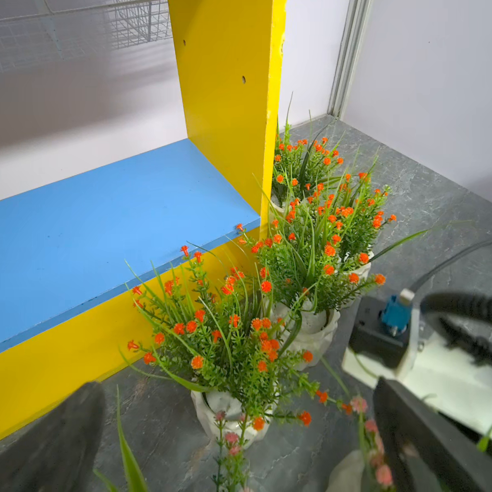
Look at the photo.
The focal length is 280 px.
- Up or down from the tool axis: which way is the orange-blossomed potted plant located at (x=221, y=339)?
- down
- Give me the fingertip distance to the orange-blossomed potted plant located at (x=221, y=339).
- 12.9 centimetres
